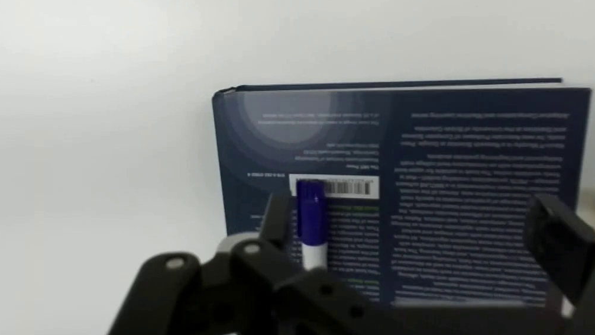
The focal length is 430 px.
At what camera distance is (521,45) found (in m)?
0.242

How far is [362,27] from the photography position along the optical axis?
265mm

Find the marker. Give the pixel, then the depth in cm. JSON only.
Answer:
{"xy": [312, 219], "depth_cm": 26.1}

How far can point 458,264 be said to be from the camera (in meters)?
0.252

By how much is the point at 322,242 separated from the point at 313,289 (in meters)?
0.175

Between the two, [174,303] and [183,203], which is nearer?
[174,303]

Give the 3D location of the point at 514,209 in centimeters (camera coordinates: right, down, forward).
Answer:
(12.0, 2.3, 23.2)

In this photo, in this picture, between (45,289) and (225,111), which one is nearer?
(225,111)

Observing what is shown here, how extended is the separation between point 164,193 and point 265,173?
113 mm

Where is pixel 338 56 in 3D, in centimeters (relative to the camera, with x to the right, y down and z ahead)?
(2.6, -7.1, 27.4)

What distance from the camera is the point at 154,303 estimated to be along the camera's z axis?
3.81 inches

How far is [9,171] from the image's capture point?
0.382 metres

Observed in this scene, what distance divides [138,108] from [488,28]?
24.6 cm

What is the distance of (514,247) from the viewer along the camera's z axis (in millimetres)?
239

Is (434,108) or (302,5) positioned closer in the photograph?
(434,108)

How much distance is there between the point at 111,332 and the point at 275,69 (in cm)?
22.3

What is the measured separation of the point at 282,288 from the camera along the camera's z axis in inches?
3.68

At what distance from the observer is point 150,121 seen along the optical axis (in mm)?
329

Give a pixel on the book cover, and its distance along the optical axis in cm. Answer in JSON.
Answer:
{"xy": [475, 130], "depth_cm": 22.5}
